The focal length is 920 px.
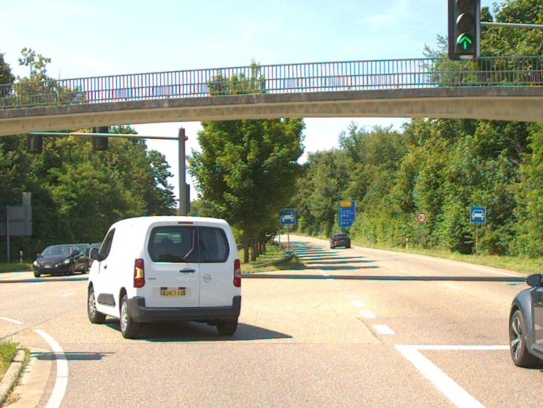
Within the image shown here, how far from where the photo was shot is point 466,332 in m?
15.1

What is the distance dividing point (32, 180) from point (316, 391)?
7390 centimetres

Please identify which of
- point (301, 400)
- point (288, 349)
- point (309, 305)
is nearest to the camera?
point (301, 400)

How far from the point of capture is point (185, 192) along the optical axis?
123ft

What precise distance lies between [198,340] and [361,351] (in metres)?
2.67

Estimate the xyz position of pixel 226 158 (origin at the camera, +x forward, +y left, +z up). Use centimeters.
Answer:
(4253, 209, 200)

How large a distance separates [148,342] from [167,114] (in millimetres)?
22277

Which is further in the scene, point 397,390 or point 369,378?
point 369,378

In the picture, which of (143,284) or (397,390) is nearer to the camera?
(397,390)

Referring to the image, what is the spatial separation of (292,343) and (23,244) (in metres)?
62.3

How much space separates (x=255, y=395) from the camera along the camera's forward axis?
9.02 meters

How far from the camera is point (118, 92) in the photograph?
37918mm

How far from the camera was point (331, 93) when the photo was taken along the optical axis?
3224cm

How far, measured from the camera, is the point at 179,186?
3752cm

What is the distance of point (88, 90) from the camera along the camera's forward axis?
3522 cm

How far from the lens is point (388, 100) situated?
106ft

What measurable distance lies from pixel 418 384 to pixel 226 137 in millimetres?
35894

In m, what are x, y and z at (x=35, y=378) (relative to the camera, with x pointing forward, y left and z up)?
(10.08, 2.58, -1.81)

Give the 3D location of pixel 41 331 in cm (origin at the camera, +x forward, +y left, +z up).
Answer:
(1522, 378, -200)

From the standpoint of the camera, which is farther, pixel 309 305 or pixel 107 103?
pixel 107 103

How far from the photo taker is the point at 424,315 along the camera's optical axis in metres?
18.2

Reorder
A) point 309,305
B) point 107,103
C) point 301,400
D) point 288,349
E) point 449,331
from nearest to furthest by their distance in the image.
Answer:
point 301,400, point 288,349, point 449,331, point 309,305, point 107,103

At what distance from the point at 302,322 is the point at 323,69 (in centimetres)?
1705
